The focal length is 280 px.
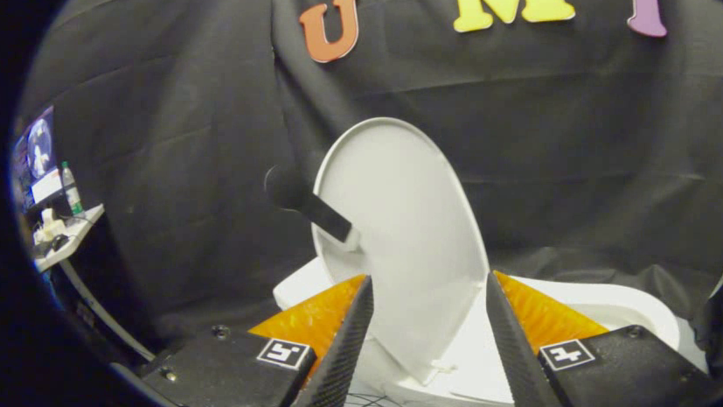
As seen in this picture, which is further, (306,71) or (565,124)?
(306,71)

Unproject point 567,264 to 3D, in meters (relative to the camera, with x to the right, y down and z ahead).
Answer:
(0.863, 0.348, 0.963)

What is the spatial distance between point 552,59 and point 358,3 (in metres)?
0.759

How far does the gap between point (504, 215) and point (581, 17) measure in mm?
890

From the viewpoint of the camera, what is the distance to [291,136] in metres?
1.209

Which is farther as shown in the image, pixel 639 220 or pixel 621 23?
pixel 639 220

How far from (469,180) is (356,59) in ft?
2.296

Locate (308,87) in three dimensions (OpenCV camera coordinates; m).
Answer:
(-0.247, -0.533, 1.066)

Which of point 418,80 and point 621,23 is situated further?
point 418,80

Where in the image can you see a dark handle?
(309, 203)

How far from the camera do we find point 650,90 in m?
0.441

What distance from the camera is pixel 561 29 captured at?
520mm

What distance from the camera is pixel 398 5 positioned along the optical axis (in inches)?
29.79

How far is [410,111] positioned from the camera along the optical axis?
971 mm

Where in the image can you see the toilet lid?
(399, 233)

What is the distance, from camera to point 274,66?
1.063 metres

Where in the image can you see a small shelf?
[73, 232]

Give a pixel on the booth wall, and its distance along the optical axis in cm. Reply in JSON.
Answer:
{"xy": [585, 138], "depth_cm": 67.4}

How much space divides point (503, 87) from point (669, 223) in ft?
2.834

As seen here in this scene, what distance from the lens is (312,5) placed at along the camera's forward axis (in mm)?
911

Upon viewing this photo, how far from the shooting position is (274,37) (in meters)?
0.987
